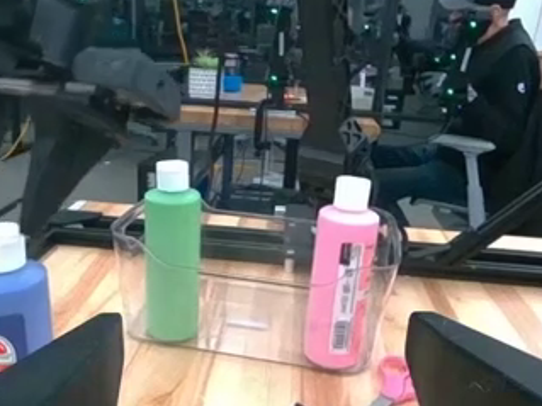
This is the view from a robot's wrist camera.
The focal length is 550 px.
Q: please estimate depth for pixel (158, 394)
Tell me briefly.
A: I'd say 427 mm.
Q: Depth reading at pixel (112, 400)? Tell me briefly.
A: It's roughly 93 mm from the lens.
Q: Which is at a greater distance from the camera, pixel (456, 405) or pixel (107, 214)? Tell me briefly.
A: Pixel (107, 214) is more distant.
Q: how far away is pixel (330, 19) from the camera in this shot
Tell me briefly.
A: Close to 556 mm.
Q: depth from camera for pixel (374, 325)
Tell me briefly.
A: That's 478 mm.
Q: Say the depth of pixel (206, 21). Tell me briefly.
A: 4213 mm.
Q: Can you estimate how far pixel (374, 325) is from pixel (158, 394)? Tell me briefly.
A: About 192 mm, straight-line.
